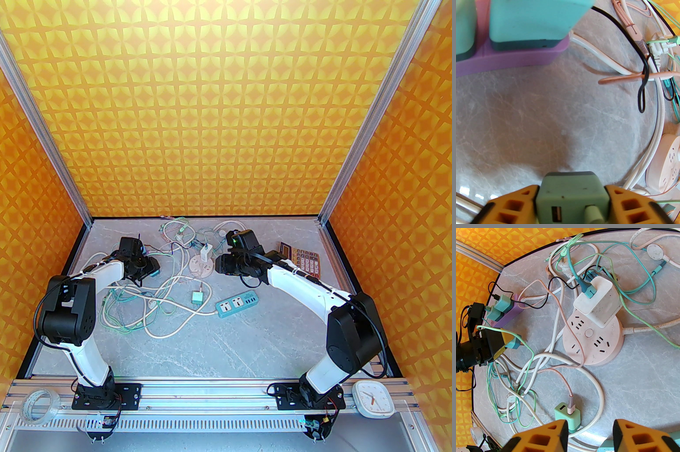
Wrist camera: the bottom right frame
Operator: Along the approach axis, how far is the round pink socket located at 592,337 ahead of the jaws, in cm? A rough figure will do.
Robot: 15 cm
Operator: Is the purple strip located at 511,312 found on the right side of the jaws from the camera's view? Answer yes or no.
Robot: no
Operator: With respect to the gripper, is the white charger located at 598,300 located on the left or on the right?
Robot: right
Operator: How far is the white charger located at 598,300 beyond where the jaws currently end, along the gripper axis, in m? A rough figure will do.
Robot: 0.12 m
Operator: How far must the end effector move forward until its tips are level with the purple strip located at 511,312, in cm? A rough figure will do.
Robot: 30 cm
